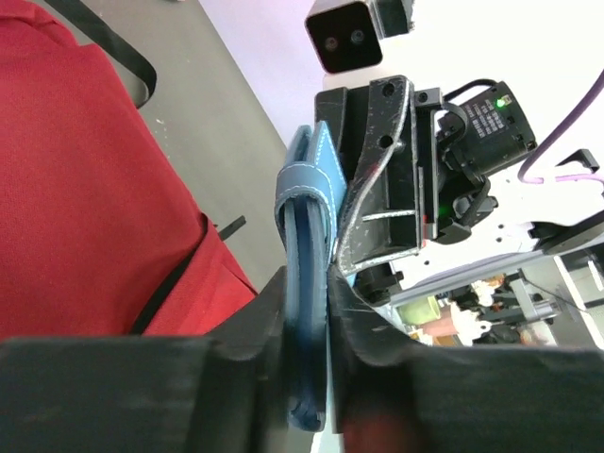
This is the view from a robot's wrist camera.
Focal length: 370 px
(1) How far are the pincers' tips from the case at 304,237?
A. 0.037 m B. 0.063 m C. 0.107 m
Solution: A.
